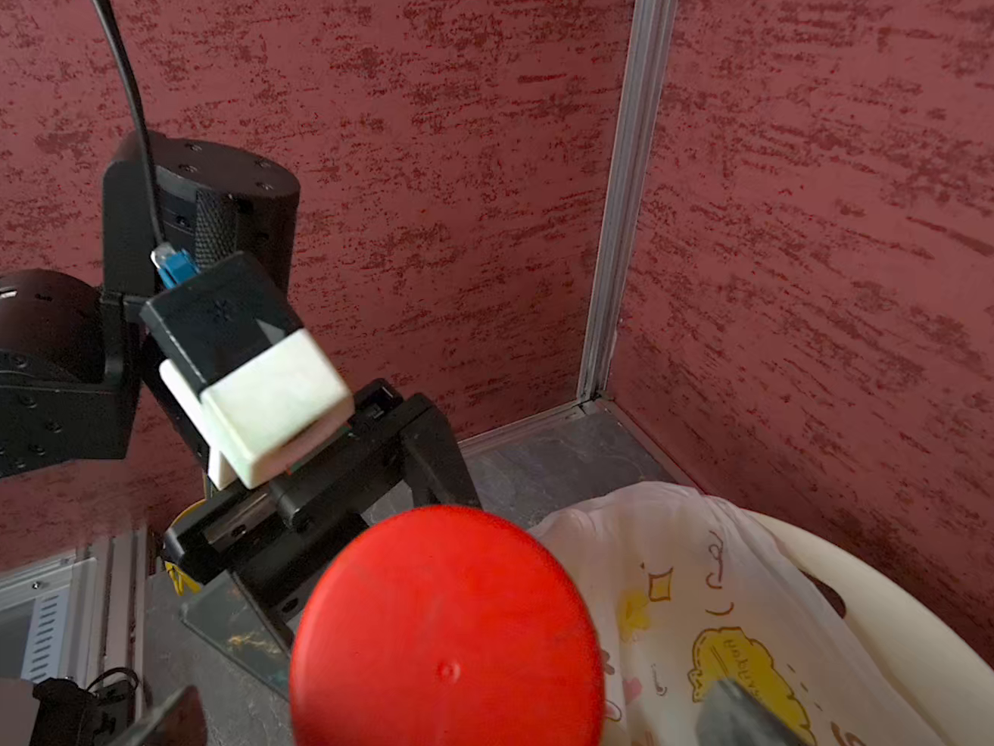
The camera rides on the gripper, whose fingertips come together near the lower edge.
The white printed bag at pixel (715, 613) lies roughly 30.1 cm from the fingertips.
